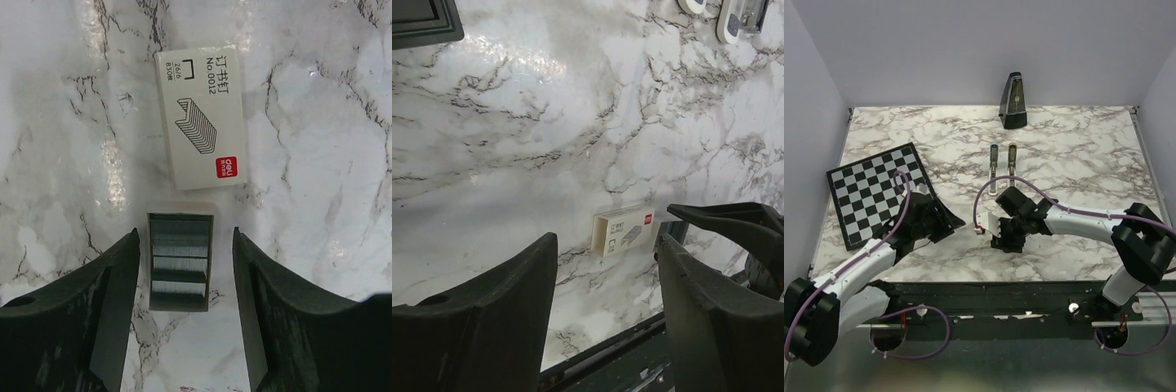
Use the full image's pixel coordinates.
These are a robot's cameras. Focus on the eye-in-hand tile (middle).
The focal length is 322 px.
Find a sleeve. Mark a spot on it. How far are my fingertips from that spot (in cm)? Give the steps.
Where the fingertips would meet: at (607, 239), depth ≈ 14.9 cm
Sleeve: at (622, 232), depth ≈ 24.3 cm
Ahead = object depth − fingertip depth = 24.3 − 14.9 = 9.4 cm
Right of the fingertips ≈ 0.7 cm
Down from the fingertips ≈ 0.6 cm
Total distance = √(ahead² + right² + down²) = √(9.4² + 0.7² + 0.6²) = 9.4 cm
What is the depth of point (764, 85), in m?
0.384
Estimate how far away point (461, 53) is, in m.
0.141
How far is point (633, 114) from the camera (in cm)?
23.4
